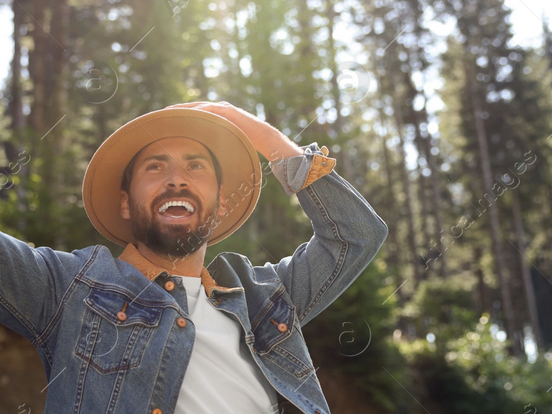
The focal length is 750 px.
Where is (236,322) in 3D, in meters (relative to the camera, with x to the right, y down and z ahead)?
(-0.14, 0.42, 2.71)

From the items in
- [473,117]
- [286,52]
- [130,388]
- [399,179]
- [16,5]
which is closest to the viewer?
[130,388]

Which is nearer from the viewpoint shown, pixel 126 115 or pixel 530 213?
pixel 126 115

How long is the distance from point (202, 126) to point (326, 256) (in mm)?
746

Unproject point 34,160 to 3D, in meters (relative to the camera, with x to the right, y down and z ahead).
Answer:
(-3.63, -0.70, 11.11)

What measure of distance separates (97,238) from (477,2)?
23632 millimetres

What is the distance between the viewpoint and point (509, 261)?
40.9 meters

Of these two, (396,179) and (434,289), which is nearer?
(434,289)

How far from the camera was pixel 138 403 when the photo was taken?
7.48 feet

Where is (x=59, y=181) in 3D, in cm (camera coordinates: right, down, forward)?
(-332, -39, 1137)

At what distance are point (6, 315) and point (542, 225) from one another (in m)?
41.5

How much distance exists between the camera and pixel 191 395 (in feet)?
7.94

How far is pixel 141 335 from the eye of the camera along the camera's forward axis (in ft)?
7.96

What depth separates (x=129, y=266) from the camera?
2659 millimetres

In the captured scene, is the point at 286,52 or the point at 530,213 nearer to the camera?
the point at 286,52

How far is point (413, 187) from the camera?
40.2 m

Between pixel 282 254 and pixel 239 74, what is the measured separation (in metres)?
3.70

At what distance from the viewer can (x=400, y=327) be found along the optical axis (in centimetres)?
2083

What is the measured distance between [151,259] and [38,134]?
9017 mm

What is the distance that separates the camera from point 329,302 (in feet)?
10.5

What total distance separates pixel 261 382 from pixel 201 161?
944 millimetres

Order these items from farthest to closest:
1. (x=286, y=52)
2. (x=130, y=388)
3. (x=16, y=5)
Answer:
(x=16, y=5) → (x=286, y=52) → (x=130, y=388)

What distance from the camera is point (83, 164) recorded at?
12937 mm
